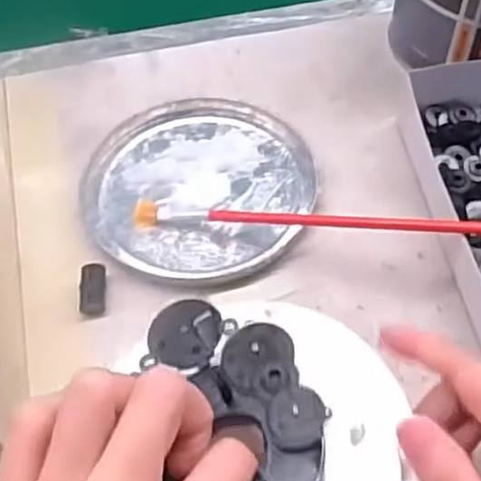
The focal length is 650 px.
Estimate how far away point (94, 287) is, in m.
0.316
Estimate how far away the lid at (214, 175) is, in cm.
37.4
